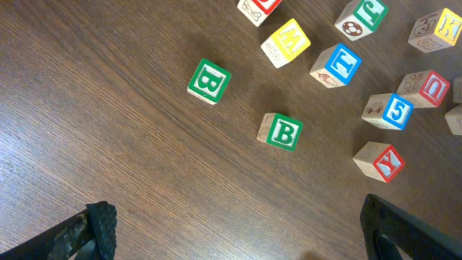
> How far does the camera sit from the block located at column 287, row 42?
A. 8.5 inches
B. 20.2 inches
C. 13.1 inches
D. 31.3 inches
A
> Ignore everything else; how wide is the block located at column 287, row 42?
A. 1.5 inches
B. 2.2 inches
A
